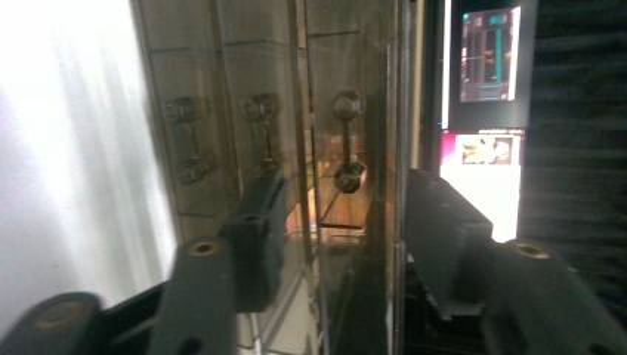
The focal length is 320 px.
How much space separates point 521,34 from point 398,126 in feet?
5.493

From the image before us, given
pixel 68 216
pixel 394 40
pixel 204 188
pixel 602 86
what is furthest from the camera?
pixel 602 86

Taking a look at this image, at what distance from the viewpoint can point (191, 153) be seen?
0.133 m

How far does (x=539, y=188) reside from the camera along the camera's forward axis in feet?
5.982

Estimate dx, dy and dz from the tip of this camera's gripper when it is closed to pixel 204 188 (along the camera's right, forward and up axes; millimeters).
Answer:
(-52, 15, 2)

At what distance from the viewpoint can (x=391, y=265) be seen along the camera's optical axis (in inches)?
3.98

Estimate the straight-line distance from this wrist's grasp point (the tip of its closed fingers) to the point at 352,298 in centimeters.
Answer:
3.7

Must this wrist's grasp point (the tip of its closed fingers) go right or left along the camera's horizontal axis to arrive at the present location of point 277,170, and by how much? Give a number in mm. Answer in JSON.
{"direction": "left", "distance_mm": 20}

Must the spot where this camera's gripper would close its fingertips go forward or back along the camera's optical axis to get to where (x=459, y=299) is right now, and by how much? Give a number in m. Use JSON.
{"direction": "back", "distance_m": 0.040}

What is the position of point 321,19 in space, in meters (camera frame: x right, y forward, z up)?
(0.002, 0.089, 0.044)

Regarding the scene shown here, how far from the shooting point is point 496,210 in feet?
5.713

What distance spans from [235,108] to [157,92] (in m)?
0.049

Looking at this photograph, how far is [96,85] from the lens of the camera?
113 millimetres

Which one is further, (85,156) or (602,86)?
(602,86)

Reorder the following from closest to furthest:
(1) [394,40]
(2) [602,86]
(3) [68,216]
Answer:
(1) [394,40] → (3) [68,216] → (2) [602,86]

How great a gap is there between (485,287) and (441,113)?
1.657 metres

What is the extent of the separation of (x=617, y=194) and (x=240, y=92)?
236.3cm

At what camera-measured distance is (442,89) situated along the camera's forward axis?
153.7cm

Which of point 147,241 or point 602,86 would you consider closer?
point 147,241

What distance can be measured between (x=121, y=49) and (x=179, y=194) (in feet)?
0.202

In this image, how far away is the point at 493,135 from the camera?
1599 mm

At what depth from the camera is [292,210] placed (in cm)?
10.9

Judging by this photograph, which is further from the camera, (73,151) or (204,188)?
(204,188)

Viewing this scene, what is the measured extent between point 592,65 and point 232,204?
83.22 inches

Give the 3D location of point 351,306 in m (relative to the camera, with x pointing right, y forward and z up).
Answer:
(0.014, 0.117, -0.047)

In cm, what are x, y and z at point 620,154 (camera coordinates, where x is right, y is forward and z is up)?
(161.8, 168.3, 11.9)

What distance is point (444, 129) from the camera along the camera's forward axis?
5.293ft
